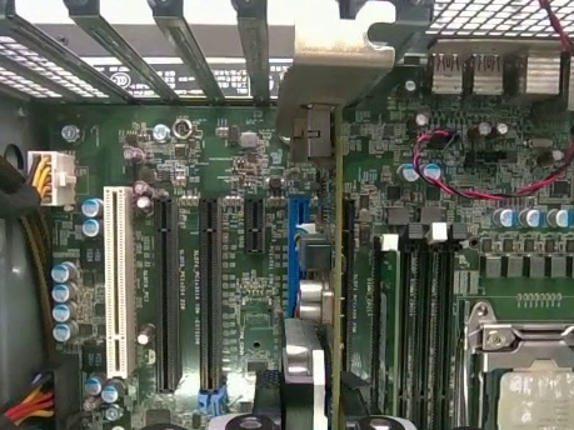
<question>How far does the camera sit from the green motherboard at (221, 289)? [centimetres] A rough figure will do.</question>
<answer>23 centimetres</answer>
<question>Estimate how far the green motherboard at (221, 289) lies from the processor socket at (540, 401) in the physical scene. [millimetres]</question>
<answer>159 millimetres</answer>
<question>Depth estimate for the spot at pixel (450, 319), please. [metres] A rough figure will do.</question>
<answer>0.23 metres</answer>
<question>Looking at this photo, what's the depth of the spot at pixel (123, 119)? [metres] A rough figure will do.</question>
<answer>0.23 metres</answer>
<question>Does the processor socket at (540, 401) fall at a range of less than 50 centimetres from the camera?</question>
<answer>yes</answer>
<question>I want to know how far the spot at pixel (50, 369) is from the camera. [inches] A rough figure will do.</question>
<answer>8 inches</answer>
